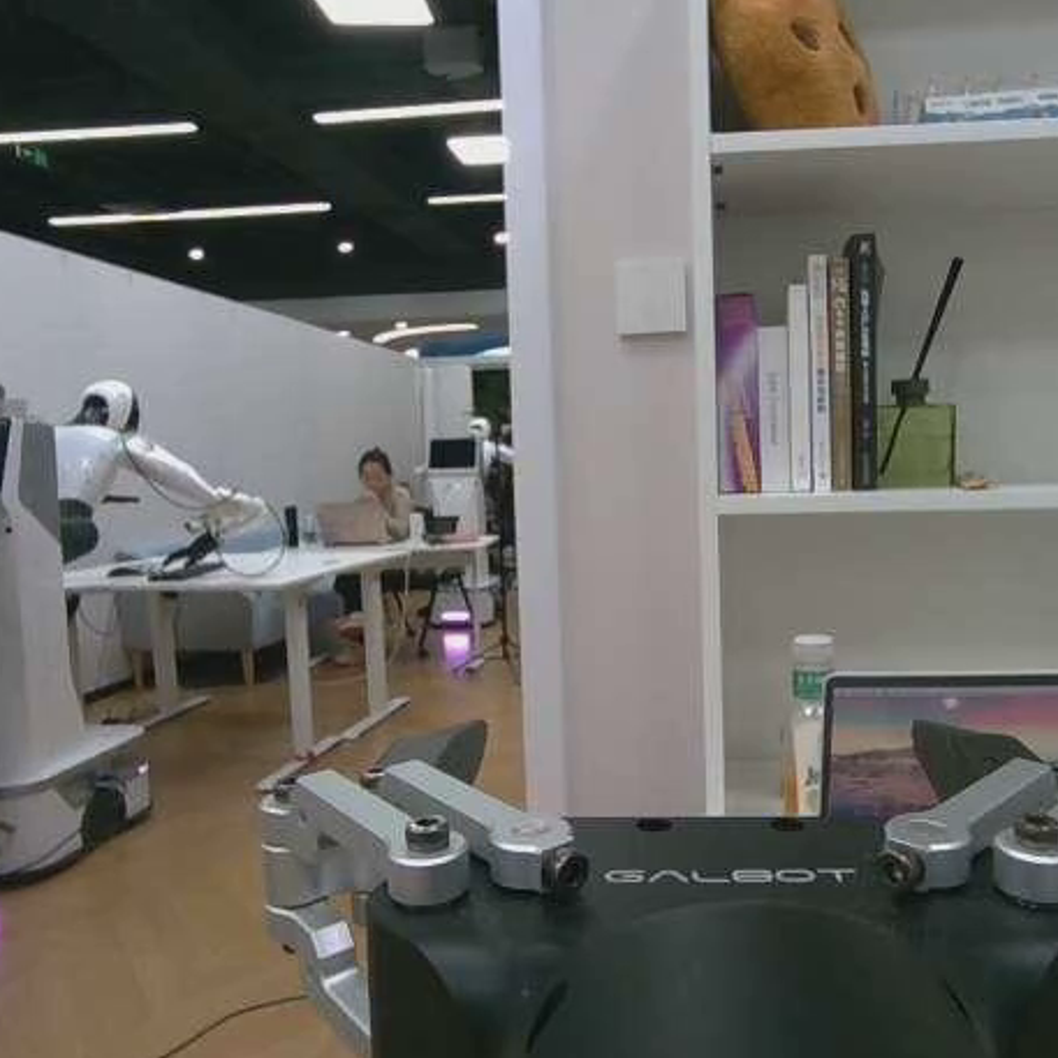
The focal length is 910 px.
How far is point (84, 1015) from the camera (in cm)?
189.8
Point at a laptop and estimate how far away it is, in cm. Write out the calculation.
Position in the image: (355, 522)
Opposite edges: (318, 523), (385, 523)
Size in pixels = 385 - 318 = 67 px
Actual size ≈ 35.3 cm
Depth = focal length * actual size / size in pixels = 910 * 35.3 / 67 = 479.4 cm
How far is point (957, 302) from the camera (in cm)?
108.8
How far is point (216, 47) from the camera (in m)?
4.485
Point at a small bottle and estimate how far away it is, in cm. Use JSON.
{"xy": [813, 654], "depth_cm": 88.8}
